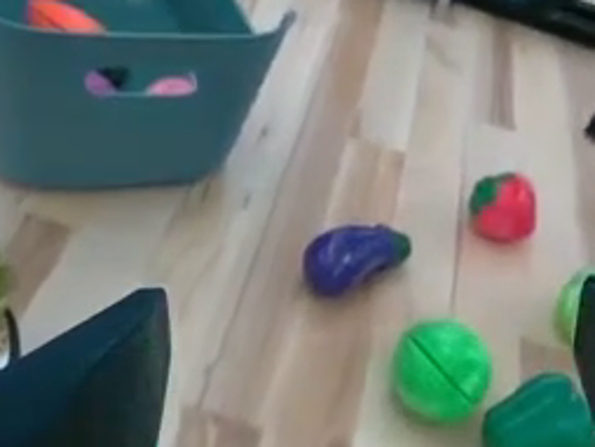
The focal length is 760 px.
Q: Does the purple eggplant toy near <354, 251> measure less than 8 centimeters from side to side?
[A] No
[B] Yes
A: B
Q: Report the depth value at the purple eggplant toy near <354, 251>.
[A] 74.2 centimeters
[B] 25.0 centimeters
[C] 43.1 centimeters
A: C
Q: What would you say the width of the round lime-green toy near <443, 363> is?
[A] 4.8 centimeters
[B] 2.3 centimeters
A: A
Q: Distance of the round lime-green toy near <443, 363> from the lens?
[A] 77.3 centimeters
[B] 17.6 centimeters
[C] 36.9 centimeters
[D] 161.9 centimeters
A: C
